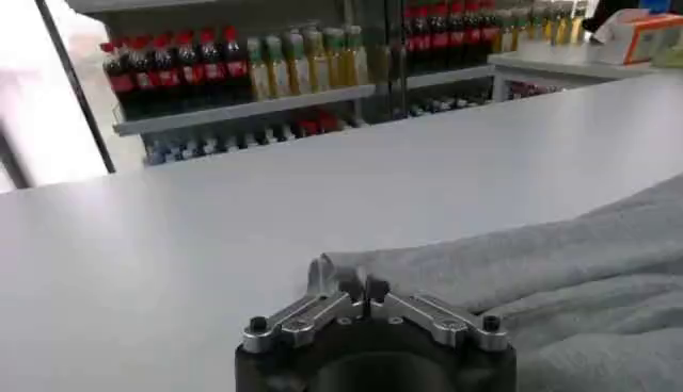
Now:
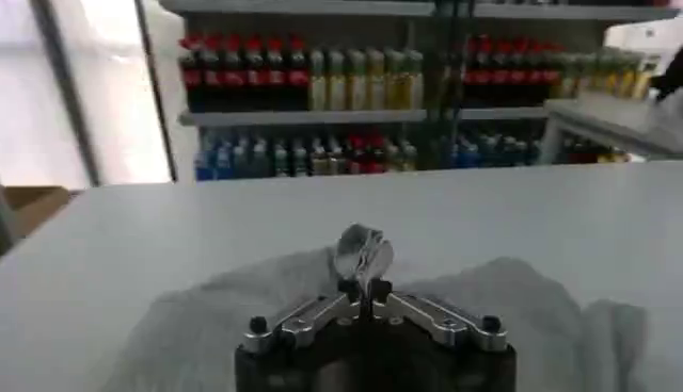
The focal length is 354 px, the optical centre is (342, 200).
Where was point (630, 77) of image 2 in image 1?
[564, 24]
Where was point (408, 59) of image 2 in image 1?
[347, 34]
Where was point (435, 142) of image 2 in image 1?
[388, 115]
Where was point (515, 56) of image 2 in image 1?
[453, 18]
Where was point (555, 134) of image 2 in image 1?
[502, 85]
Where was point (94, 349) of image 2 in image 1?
out of view
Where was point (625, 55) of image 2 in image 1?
[557, 4]
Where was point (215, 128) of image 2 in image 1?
[158, 134]
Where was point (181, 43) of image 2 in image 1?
[104, 47]
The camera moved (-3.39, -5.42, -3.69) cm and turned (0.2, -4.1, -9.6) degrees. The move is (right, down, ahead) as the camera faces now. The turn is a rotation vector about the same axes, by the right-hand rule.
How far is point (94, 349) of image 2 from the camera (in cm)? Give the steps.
In image 1: out of view, so can't triangulate
Estimated depth ≈ 26.7 cm
